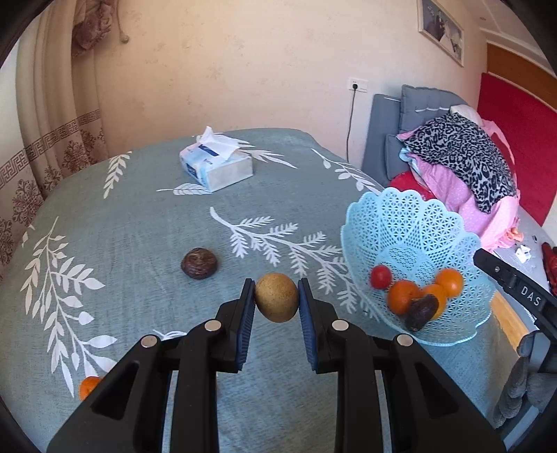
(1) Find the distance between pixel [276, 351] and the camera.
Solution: roughly 7 inches
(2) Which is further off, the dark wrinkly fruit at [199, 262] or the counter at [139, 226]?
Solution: the counter
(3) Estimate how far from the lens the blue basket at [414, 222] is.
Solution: roughly 10 inches
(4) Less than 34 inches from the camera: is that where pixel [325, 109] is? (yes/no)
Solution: no
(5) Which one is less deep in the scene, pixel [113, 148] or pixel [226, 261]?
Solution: pixel [226, 261]
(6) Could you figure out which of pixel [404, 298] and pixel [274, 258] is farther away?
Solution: pixel [274, 258]
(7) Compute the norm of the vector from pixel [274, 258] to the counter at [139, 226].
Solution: roughly 8 inches
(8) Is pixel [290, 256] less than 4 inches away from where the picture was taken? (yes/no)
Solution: no
